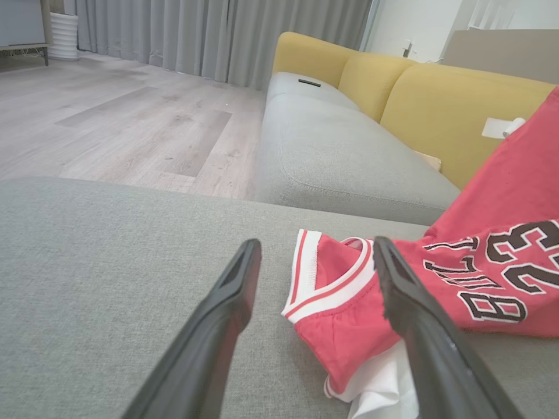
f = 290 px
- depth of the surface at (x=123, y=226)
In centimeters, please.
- Roughly 31.4 cm.
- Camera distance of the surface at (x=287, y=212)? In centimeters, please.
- That's 41.5 cm.
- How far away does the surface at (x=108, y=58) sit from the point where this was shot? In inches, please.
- Around 125.6 in.
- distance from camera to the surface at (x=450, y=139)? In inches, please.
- Its depth is about 36.6 in.
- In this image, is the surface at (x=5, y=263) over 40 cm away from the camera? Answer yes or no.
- No.
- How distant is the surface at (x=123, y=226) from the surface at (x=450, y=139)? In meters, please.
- Around 1.008 m, point to point.
